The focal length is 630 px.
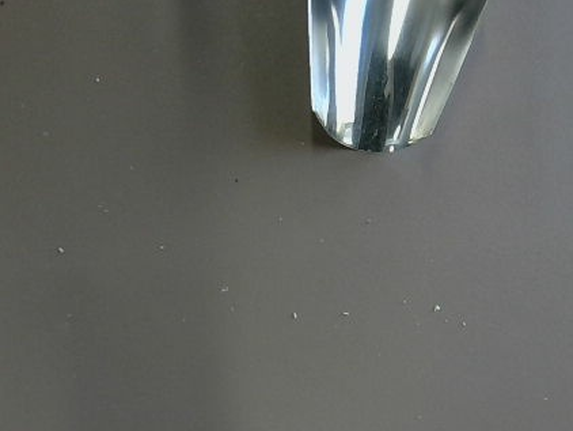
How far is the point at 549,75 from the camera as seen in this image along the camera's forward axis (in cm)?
36.0

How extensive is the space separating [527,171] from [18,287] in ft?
0.971

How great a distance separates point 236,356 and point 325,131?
13.7 cm

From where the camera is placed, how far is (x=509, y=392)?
1.145 ft

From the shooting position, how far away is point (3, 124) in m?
0.362

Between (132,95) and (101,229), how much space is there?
0.077m

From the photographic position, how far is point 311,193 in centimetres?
35.8

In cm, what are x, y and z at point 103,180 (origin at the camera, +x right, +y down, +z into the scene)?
(-10.3, -2.0, 35.9)

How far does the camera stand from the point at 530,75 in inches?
14.18

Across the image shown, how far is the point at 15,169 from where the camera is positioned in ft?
1.182

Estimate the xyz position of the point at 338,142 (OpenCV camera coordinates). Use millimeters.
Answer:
(29, -40, 350)

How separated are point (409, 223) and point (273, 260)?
80mm

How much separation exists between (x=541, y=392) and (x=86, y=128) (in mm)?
298

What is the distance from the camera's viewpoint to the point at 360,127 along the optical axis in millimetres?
346

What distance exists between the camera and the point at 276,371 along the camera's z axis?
0.351 m

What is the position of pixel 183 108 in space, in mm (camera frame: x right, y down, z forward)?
(-58, -61, 361)

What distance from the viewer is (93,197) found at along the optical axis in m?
0.359

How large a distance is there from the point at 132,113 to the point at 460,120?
0.186 meters
